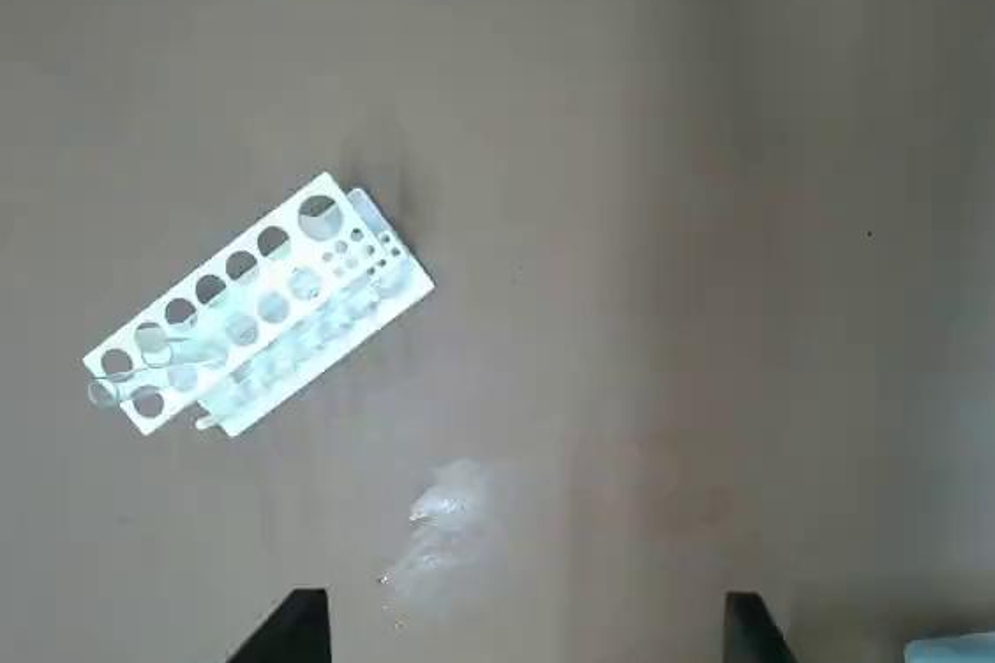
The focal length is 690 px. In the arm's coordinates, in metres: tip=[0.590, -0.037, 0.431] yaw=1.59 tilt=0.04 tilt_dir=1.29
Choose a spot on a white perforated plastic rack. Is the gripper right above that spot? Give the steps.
White perforated plastic rack: pixel (320, 274)
Where the gripper would land: (548, 372)
Error right in the image: about -0.155 m
Error up in the image: about 0.082 m
Image right, in the arm's axes = (cos(yaw), sin(yaw)) = (cos(1.59), sin(1.59)) = (-0.019, 1.000)
Image up, in the arm's axes = (-sin(yaw), cos(yaw)) = (-1.000, -0.019)
Move = error right * image right + error up * image up = -0.155 * (-0.019, 1.000) + 0.082 * (-1.000, -0.019) = (-0.079, -0.157) m
Goal = tip + move = (0.590, -0.037) + (-0.079, -0.157) = (0.511, -0.194) m
Length of the move = sqrt((-0.079)^2 + (-0.157)^2) = 0.176 m
Lined up (within 0.02 m)? 0.176 >= 0.02, so no
